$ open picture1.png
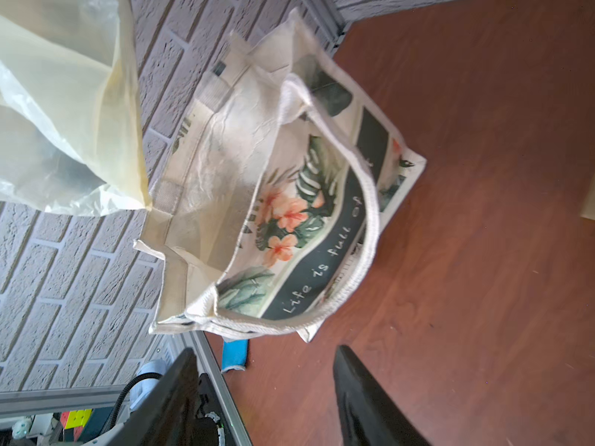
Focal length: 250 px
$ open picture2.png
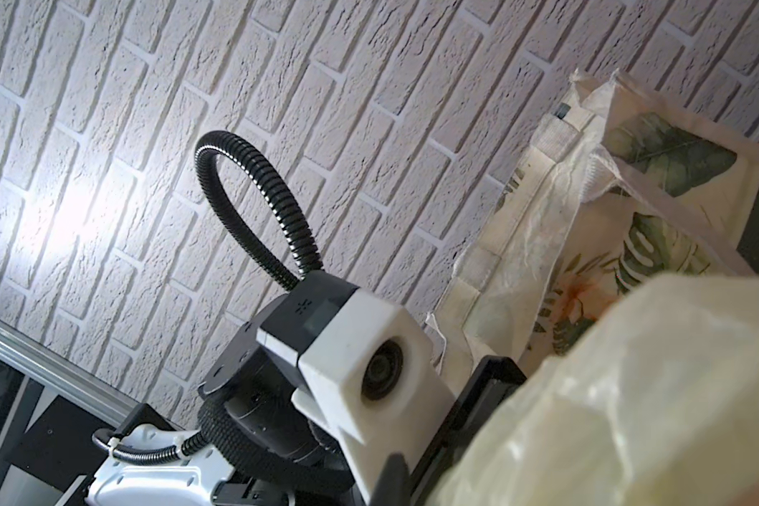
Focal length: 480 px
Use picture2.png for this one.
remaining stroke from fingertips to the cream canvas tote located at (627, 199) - 0.187 meters.
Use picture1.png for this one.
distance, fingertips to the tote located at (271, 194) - 0.117 meters.
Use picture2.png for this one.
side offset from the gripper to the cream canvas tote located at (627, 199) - 0.117 meters right.
